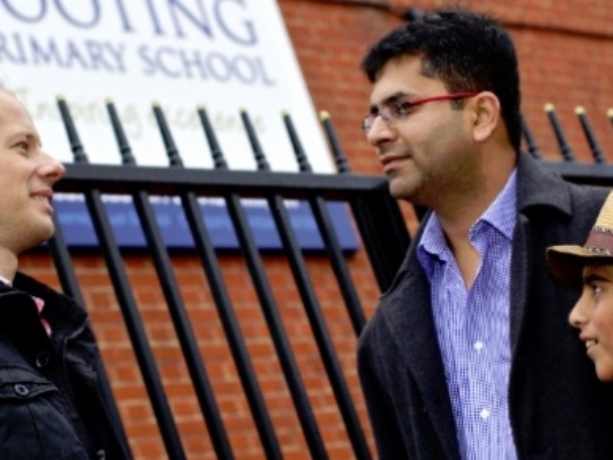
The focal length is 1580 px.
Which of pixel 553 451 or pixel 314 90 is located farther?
pixel 314 90

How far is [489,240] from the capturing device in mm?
3544

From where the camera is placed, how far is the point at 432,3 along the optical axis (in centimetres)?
1037

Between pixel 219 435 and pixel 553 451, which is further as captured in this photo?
pixel 219 435

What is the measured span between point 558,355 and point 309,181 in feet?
3.84

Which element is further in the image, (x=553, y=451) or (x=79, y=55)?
(x=79, y=55)

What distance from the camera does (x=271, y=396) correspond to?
7983mm

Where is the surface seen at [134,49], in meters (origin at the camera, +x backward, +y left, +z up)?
(-8.33, 0.90, 0.94)

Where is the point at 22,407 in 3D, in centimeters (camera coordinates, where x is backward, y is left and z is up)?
(-278, 49, -31)

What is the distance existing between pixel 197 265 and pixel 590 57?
4303mm

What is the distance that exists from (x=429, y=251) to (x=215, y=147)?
0.89m

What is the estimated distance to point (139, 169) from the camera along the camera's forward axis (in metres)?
3.96

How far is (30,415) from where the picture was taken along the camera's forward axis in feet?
9.13

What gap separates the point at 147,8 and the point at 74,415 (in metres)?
5.82

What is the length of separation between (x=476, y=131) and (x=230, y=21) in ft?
17.7

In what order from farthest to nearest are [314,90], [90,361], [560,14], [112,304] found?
[560,14], [314,90], [112,304], [90,361]

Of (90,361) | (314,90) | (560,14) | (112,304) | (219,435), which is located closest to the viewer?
(90,361)

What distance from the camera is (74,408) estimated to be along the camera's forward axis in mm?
2981

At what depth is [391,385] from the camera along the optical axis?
11.5 ft

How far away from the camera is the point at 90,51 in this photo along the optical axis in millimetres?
8145

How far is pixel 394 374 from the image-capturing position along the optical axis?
138 inches

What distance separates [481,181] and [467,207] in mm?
71

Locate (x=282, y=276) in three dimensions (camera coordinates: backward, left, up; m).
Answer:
(-8.26, 0.12, -0.24)
